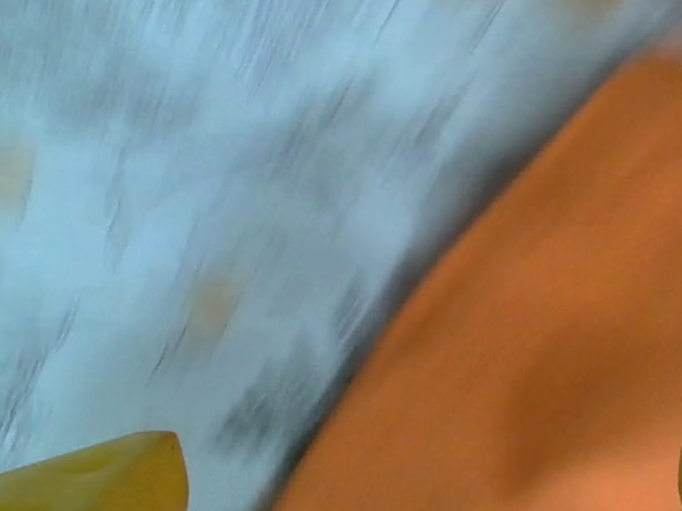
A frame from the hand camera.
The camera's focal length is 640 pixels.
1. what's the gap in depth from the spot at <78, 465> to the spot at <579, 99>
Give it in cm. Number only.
9.9
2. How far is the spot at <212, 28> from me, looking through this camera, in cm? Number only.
16.5
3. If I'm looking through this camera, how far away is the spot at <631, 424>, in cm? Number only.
18.5
